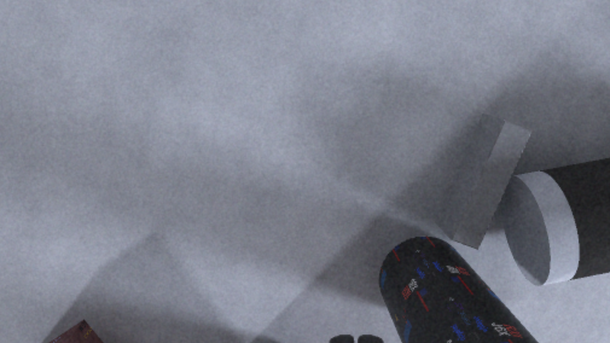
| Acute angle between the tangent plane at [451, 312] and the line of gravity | 0° |
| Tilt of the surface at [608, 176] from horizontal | 61° |
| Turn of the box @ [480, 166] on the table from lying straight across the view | 69° |
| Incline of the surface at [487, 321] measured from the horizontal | 90° |
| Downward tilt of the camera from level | 77° |
